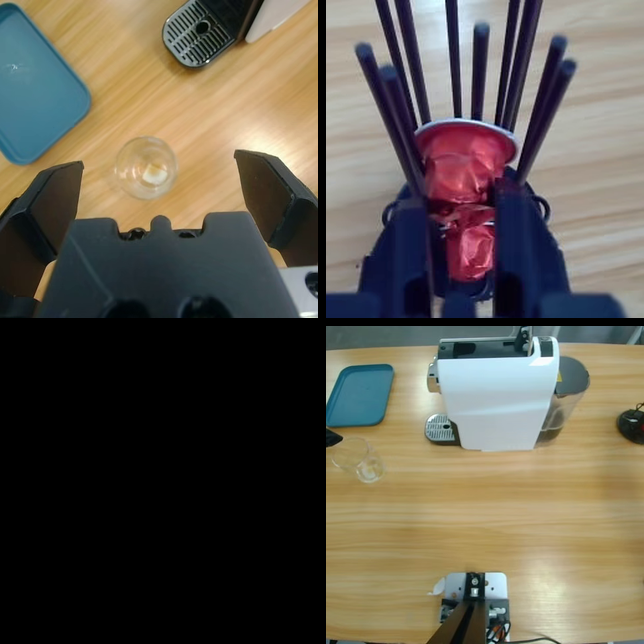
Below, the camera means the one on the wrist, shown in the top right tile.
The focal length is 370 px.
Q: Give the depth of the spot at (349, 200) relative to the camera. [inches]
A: It's 10.7 in away.
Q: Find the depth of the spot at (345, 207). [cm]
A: Around 27.0 cm.
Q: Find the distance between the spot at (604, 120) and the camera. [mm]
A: 319 mm, roughly.
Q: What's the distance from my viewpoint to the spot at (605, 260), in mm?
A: About 269 mm from the camera.
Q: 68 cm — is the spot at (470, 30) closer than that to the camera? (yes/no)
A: yes
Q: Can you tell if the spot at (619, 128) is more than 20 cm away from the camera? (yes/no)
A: yes
